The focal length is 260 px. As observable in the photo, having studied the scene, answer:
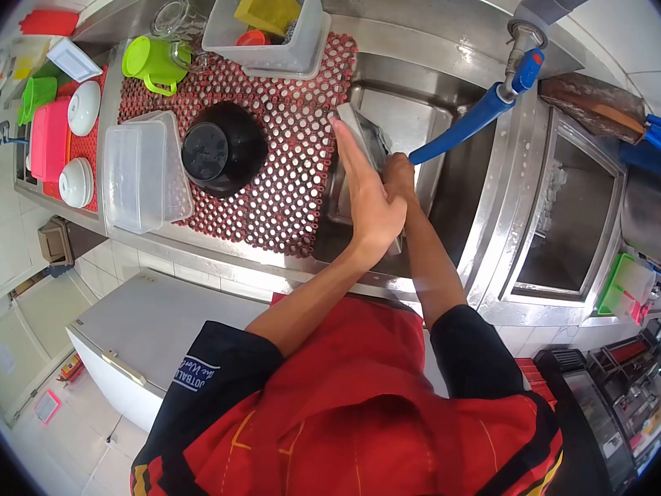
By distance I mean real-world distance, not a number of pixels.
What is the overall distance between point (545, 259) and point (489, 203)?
456mm

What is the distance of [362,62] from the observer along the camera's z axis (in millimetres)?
545

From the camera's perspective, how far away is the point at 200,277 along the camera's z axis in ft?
4.98

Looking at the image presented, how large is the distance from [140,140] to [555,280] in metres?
1.05

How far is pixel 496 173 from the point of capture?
0.39m

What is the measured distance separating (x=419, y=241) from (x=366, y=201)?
171 millimetres

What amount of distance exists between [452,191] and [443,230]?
0.11 m

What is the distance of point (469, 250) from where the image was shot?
1.498 ft

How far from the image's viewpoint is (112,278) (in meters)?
1.70

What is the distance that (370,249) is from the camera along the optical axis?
291 mm

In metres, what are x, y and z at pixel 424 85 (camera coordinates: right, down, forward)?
(0.216, -0.370, 0.465)

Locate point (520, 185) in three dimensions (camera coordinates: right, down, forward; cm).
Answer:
(37.0, -11.6, 38.2)

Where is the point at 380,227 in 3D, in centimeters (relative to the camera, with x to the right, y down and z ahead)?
(5.6, -2.3, 28.4)

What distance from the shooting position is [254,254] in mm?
504

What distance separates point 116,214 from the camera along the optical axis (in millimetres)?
482

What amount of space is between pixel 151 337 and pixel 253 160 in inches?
64.30

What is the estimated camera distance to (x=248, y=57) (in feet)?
0.86
